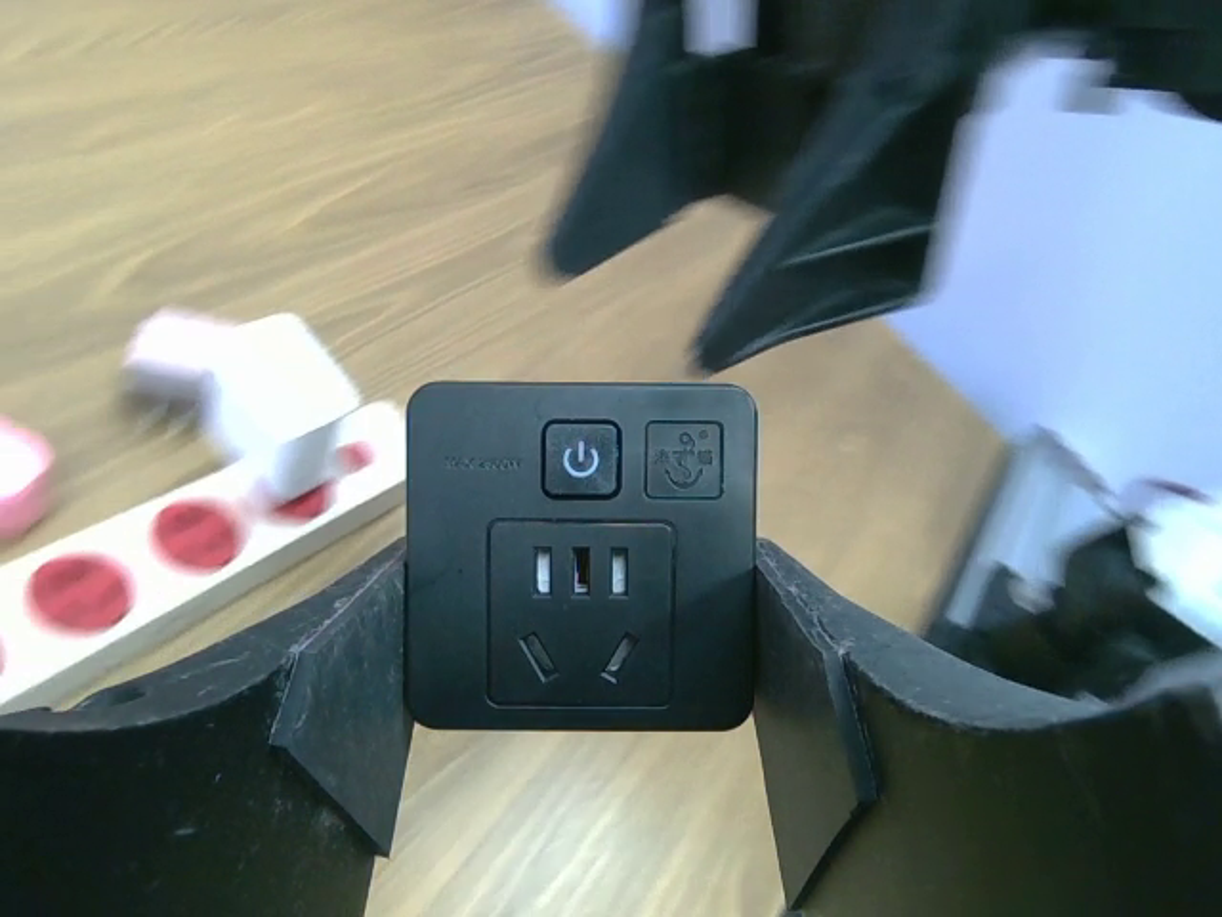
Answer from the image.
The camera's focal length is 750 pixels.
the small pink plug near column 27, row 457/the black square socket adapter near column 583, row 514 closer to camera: black square socket adapter
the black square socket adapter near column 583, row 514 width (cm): 5.8
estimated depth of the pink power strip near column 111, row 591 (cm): 28.5
